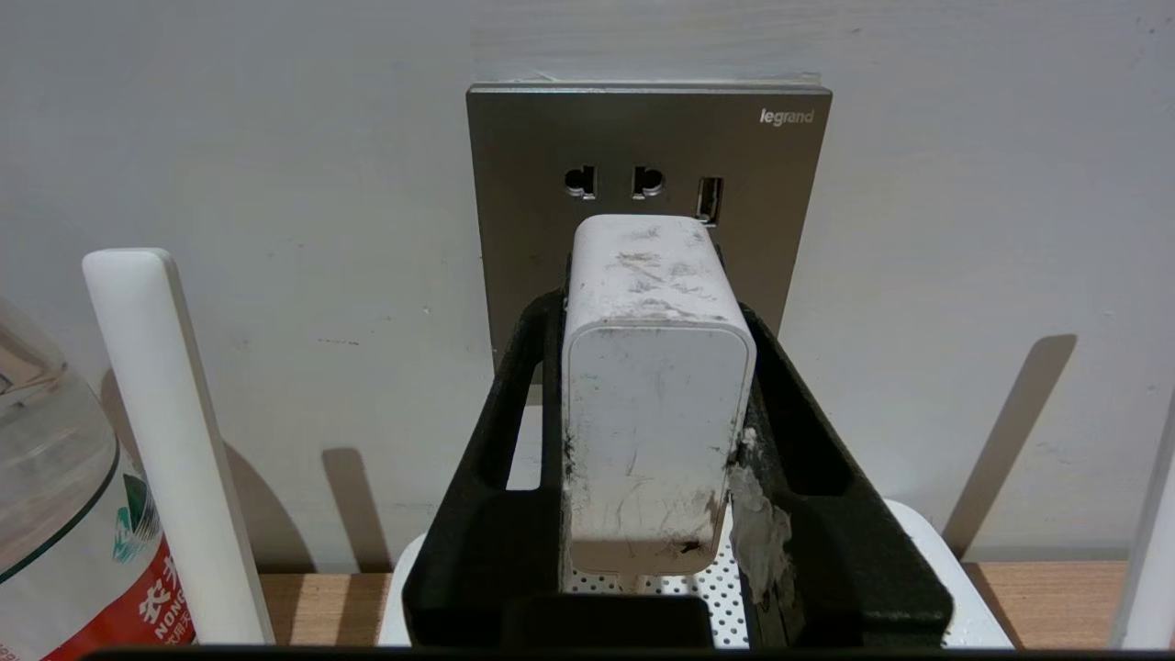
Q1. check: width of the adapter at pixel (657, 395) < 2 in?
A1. yes

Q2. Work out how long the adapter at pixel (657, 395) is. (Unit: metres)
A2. It's 0.070 m long.

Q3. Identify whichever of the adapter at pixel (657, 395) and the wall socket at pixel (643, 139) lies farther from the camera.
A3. I'd go with the wall socket.

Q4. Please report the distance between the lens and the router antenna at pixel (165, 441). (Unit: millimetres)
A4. It's roughly 115 mm from the lens.

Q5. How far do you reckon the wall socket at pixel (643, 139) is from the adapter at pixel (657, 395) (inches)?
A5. They're about 3.3 in apart.

